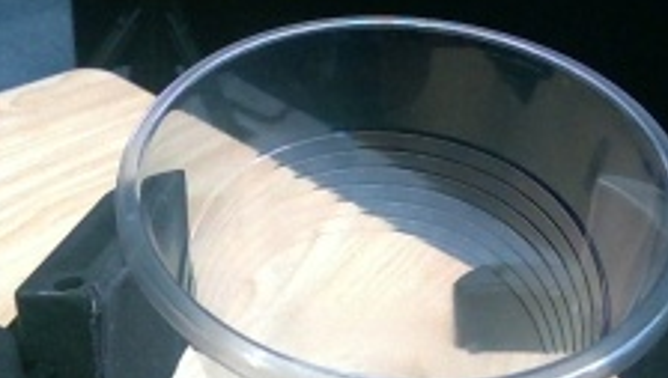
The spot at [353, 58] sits 0.12 m from the camera.
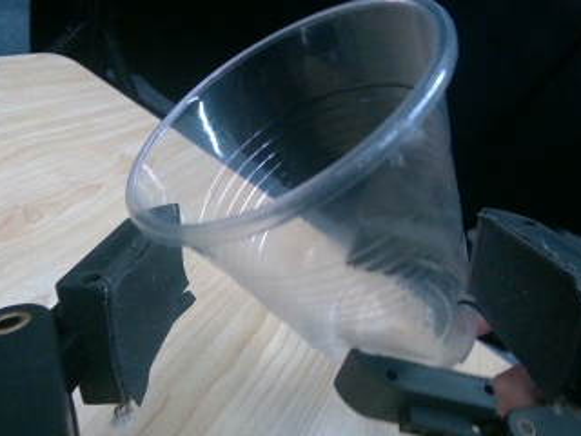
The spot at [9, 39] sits 1.50 m from the camera.
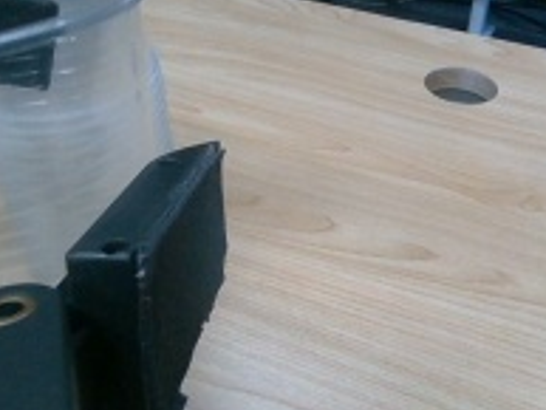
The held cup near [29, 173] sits 0.23 m from the camera.
